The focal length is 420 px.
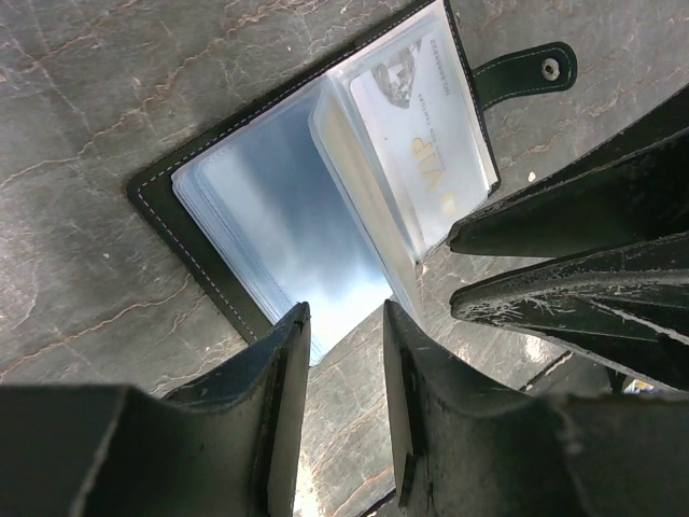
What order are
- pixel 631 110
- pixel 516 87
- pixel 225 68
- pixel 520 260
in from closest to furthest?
1. pixel 225 68
2. pixel 516 87
3. pixel 520 260
4. pixel 631 110

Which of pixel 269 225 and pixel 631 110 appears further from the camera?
pixel 631 110

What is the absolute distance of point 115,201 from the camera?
13.2cm

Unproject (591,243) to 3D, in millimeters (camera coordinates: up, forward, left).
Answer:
(6, 148, -85)

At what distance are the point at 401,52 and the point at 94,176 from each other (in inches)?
4.89

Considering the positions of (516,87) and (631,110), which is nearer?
(516,87)

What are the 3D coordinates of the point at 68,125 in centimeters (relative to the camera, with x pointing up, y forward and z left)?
(3.9, 12.2, 8.2)

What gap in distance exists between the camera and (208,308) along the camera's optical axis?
0.157 metres

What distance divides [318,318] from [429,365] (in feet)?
0.304

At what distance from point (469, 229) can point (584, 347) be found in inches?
2.07

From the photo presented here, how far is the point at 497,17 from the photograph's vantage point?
0.696ft

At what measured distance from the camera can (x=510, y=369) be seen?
0.290 meters

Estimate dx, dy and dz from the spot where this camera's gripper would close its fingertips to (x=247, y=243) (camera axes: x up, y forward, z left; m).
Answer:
(0.025, 0.002, 0.035)

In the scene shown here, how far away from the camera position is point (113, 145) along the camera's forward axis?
129 mm

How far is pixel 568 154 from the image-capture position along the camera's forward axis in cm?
27.6

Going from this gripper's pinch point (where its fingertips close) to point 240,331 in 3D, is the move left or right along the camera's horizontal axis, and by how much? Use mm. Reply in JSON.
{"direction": "left", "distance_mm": 41}

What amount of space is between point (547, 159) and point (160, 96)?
0.225m

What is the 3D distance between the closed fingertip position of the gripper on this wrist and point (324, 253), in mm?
33

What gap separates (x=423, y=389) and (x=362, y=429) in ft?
0.512

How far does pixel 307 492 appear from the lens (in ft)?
0.674

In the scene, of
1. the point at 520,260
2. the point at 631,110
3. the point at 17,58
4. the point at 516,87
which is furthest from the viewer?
the point at 631,110

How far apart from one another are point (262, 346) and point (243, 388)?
27 millimetres

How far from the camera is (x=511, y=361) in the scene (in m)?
0.288

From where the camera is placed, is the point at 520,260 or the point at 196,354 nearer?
the point at 196,354

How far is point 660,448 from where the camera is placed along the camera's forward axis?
1.21 inches

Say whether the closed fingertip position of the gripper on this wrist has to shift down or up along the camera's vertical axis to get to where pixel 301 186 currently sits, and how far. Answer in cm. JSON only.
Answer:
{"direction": "up", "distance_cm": 4.7}

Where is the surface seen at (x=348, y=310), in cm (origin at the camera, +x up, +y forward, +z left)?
(-2.2, 18.6, 0.1)
